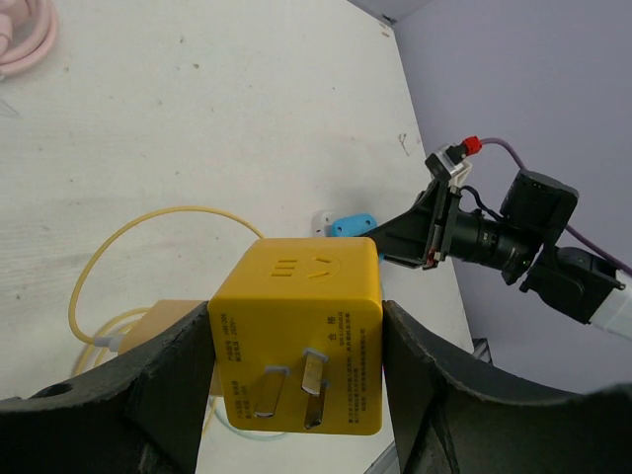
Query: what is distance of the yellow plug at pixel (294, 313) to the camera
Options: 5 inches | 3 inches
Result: 5 inches
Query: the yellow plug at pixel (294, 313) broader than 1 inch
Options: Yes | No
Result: Yes
